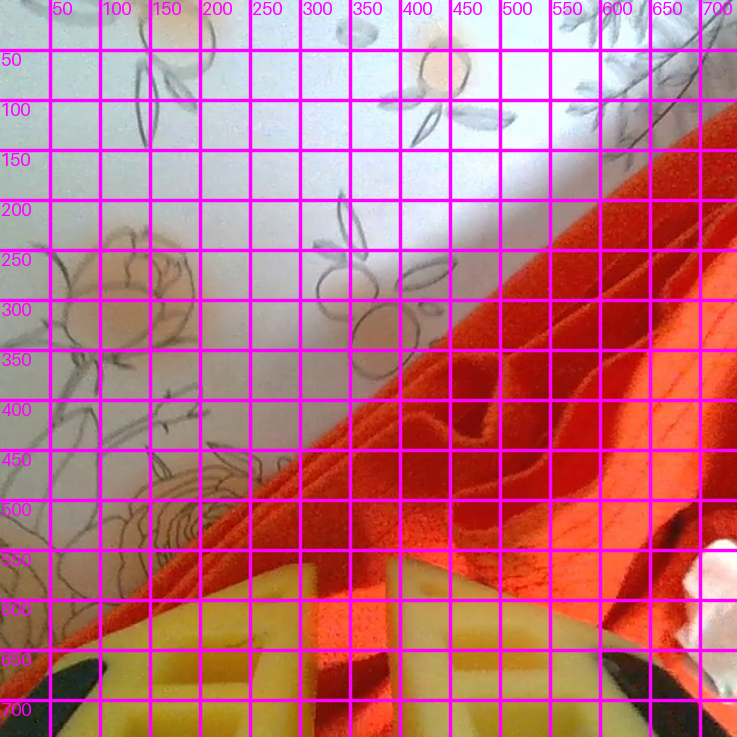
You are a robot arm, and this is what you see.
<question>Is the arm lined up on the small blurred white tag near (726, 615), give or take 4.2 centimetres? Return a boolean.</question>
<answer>false</answer>
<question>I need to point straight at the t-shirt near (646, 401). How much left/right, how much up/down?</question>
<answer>4.4 centimetres right / 2.9 centimetres up</answer>
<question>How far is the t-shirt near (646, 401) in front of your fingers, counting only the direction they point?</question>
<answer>0.9 centimetres</answer>
